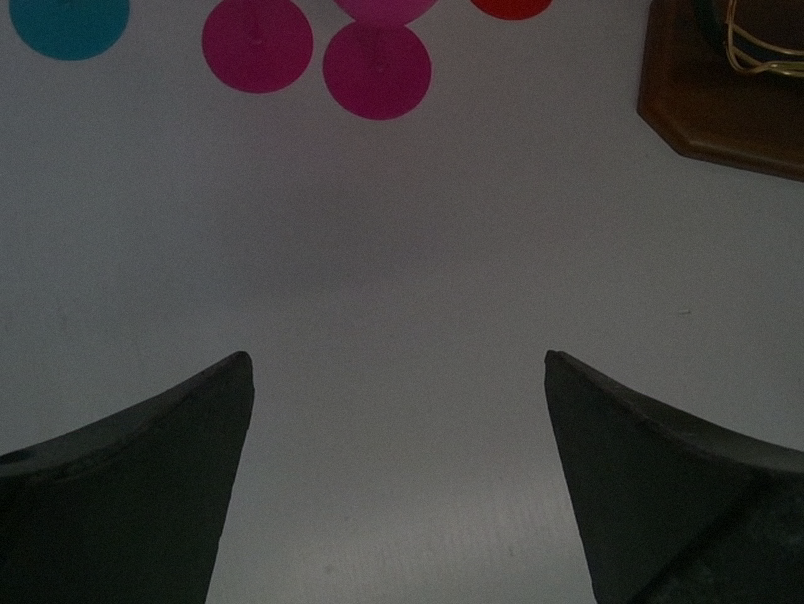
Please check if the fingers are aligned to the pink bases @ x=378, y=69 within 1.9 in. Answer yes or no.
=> yes
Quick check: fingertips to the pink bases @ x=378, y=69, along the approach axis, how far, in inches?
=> ~10.1 in
